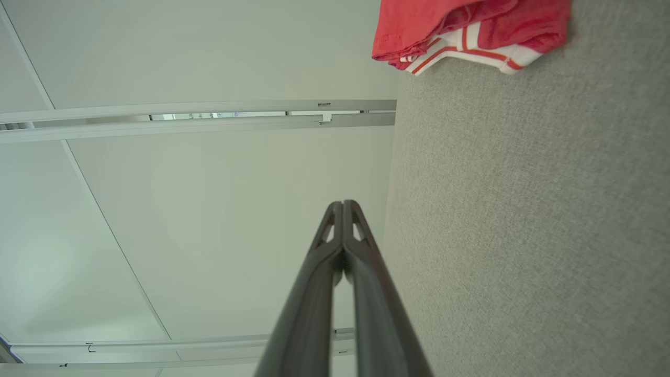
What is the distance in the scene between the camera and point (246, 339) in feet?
3.962

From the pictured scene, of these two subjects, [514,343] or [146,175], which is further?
[146,175]

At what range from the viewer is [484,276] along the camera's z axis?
0.678ft

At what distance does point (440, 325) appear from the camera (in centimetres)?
28.6

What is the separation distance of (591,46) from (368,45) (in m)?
0.628

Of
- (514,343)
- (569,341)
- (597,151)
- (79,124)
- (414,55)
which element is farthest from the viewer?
(79,124)

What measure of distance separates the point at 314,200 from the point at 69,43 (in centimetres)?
77.8

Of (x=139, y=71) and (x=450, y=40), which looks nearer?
(x=450, y=40)

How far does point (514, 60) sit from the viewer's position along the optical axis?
5.84 inches

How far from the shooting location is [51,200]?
0.813 metres

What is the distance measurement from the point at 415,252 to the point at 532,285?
189 mm

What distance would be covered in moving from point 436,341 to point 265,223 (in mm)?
707

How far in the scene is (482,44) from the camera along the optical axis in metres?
0.158

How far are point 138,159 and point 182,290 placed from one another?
1.870 ft

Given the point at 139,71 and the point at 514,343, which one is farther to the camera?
the point at 139,71

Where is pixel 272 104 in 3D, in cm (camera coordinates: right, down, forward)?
(-17.1, -23.1, 72.1)

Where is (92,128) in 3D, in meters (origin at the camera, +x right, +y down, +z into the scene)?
(-0.690, -0.168, 0.712)

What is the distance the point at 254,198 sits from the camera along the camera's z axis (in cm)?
85.4

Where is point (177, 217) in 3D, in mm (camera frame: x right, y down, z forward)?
(-531, 103, 867)

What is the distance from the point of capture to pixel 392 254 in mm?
476

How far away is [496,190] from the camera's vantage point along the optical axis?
18.9 centimetres

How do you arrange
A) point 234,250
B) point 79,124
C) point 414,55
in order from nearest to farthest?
1. point 414,55
2. point 79,124
3. point 234,250

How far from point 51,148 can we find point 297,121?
746 mm
